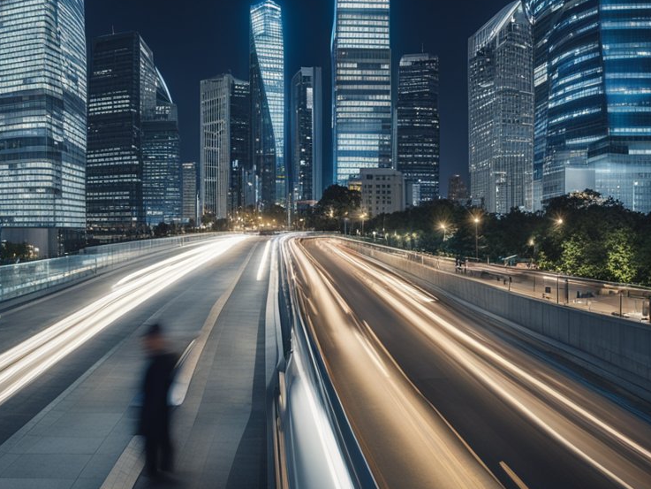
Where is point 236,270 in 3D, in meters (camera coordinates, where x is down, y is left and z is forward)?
(1.91, 6.93, 32.03)

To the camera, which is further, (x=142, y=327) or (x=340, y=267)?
(x=340, y=267)

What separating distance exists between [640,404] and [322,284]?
18.9m

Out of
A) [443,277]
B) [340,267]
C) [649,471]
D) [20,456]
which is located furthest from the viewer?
[340,267]

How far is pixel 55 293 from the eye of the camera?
19185 mm

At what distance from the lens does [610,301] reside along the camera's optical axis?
1487cm

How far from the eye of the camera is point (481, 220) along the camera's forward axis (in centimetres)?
6312

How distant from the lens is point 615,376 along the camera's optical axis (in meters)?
13.0

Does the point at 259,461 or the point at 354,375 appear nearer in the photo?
the point at 259,461

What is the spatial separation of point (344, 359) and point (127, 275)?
1775 centimetres

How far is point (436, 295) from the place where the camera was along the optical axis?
26.1 m

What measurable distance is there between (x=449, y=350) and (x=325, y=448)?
31.4ft

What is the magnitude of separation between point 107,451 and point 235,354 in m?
5.53

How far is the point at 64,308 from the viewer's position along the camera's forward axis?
15794 millimetres

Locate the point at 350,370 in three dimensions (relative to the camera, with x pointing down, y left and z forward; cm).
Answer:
(351, -54, 1271)

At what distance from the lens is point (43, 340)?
37.3 ft

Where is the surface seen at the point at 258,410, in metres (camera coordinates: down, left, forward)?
(3.17, 1.36, 8.36)

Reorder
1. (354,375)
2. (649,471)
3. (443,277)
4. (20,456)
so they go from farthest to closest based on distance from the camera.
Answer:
(443,277) > (354,375) > (649,471) > (20,456)

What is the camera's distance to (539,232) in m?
48.5

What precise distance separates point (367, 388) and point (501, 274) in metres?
13.7

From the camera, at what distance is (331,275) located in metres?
33.5

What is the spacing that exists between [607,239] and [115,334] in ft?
110

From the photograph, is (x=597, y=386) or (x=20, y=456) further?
(x=597, y=386)
